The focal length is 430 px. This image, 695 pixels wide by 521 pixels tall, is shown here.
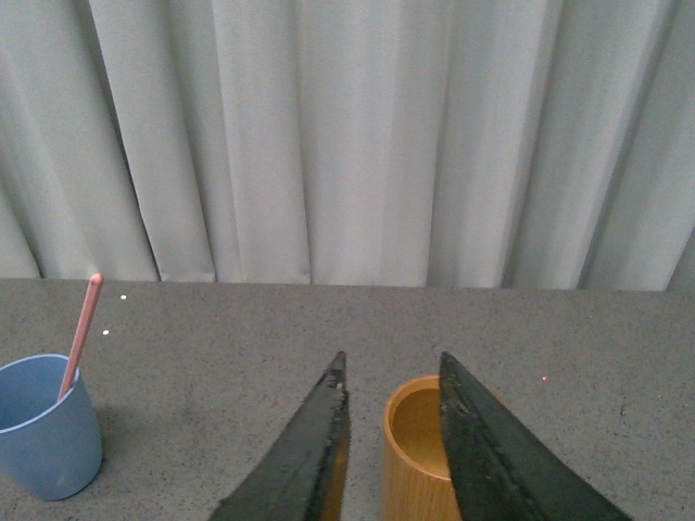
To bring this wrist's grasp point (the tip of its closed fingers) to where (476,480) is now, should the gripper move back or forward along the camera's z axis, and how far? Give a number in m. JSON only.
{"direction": "back", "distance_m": 0.024}

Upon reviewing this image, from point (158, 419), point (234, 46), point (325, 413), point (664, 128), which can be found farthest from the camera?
point (664, 128)

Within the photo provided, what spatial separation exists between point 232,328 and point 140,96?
292 mm

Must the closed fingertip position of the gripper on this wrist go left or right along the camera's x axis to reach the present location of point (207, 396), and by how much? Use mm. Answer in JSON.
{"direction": "left", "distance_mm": 154}

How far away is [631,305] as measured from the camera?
59.2 cm

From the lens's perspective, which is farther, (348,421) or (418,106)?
(418,106)

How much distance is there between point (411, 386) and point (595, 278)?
1.634ft

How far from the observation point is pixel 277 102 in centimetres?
49.9

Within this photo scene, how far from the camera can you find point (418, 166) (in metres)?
0.545

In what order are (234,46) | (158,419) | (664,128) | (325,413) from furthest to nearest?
(664,128) > (234,46) > (158,419) > (325,413)

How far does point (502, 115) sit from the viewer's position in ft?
1.724

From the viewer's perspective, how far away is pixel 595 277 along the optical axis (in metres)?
0.660

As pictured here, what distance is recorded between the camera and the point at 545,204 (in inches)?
24.08

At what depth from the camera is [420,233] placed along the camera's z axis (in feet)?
1.961

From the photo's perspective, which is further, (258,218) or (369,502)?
(258,218)

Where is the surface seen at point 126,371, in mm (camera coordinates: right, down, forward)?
(-248, 118, 479)

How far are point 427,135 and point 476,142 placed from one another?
0.072 m

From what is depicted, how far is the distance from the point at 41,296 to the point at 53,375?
0.310 metres

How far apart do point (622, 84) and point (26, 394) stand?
0.684 m

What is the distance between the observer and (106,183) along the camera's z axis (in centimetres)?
55.4

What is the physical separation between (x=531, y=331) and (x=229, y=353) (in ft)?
1.221

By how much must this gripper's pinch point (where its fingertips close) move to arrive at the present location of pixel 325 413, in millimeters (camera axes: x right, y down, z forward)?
(-12, 4, -22)

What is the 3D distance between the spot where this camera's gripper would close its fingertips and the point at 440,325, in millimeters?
467

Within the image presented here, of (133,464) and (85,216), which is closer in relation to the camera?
(133,464)

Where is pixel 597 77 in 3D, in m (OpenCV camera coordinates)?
(0.299, -0.226, 0.512)

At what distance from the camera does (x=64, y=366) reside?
35.1 centimetres

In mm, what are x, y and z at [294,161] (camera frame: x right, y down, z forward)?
(-67, -132, 543)
